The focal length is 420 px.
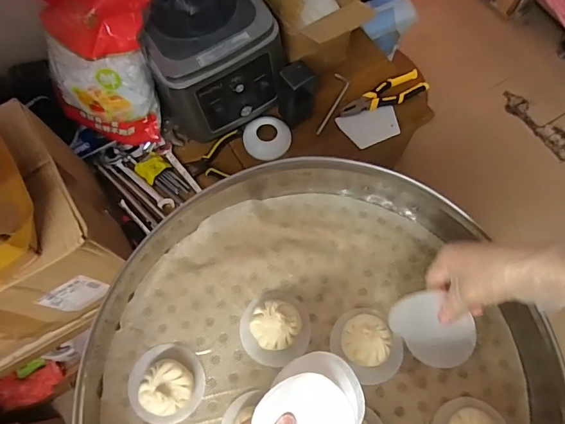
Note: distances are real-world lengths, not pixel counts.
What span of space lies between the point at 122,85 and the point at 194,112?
0.404 ft

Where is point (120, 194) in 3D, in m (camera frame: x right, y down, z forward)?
(-0.306, -0.032, 0.794)

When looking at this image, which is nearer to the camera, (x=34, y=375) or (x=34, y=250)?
(x=34, y=250)

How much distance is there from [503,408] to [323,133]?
549 millimetres

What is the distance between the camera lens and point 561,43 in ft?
5.444

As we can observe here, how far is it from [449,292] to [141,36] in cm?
59.1

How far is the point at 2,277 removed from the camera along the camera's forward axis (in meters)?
0.496

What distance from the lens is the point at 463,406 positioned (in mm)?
487

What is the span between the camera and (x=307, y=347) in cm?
52.7

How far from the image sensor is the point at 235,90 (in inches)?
28.57

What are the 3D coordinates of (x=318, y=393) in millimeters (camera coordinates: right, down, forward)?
(32, 160, 370)

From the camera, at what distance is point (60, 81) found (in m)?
0.723

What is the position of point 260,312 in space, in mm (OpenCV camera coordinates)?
(-26, 121, 508)

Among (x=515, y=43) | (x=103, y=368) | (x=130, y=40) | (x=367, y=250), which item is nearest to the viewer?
(x=103, y=368)

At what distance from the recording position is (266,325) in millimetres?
501

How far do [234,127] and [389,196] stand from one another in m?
0.343

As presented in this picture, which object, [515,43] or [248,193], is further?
[515,43]

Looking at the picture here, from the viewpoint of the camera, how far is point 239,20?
68.1cm

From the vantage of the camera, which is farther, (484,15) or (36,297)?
(484,15)

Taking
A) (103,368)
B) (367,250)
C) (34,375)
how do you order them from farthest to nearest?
1. (34,375)
2. (367,250)
3. (103,368)

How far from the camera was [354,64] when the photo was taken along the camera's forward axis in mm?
883

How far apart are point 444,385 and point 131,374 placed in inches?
14.87

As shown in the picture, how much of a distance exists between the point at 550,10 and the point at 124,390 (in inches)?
75.76
